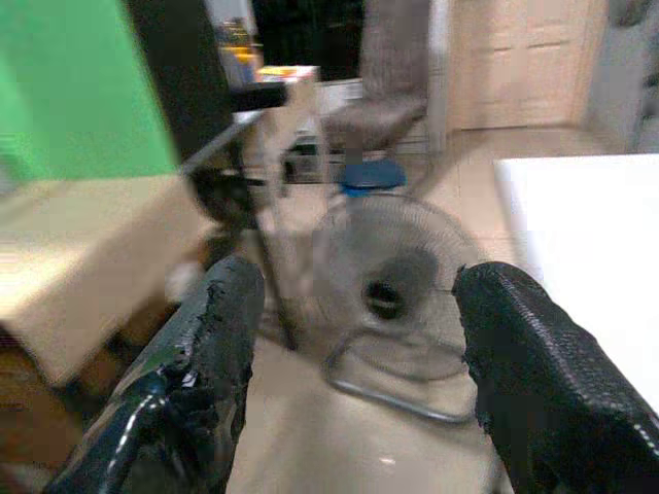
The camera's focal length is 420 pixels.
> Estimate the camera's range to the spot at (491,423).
8 centimetres
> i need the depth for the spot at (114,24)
54 centimetres
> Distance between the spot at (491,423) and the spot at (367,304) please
86 centimetres
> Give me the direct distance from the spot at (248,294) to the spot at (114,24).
60 centimetres
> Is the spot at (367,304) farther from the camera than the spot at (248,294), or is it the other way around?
the spot at (367,304)
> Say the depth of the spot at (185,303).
8 centimetres
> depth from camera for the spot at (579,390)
6 centimetres
